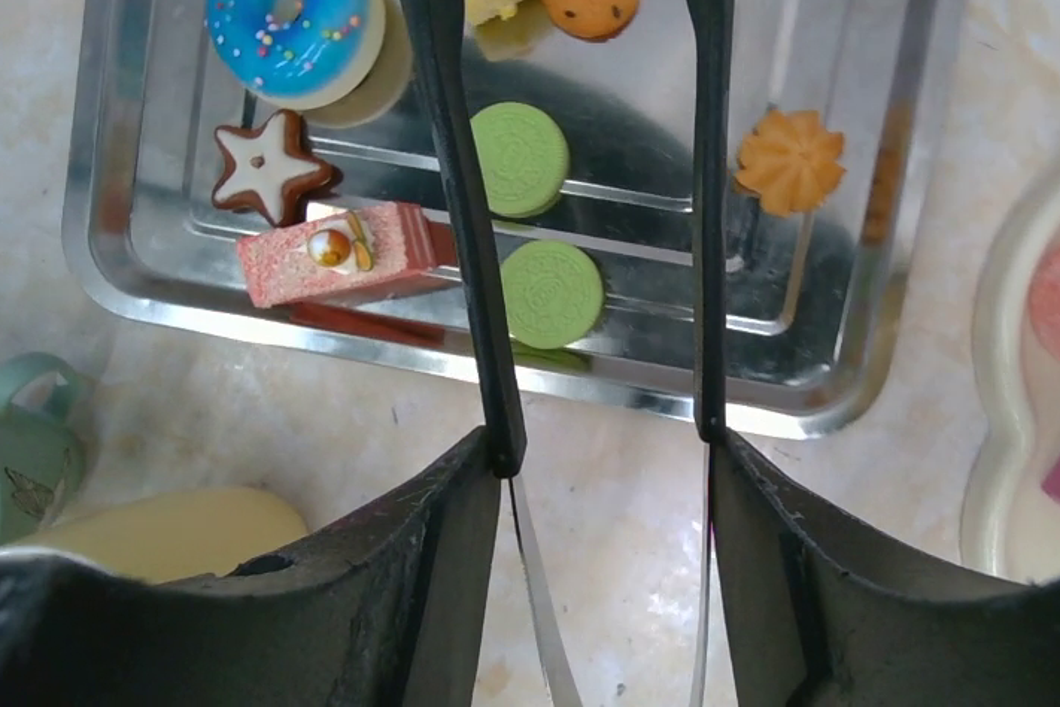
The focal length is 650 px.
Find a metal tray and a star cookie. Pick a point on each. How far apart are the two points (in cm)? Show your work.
Metal tray: pixel (840, 51), depth ≈ 26.3 cm
Star cookie: pixel (273, 170), depth ≈ 26.3 cm
Gap across the image ≈ 23.8 cm
Depth gap = 26.3 − 26.3 = 0.0 cm
Straight-line distance = √(gap across the image² + depth gap²) = √(23.8² + 0.0²) = 23.8 cm
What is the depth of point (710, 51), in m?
0.126
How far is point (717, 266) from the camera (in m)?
0.129
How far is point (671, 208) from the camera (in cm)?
27.1
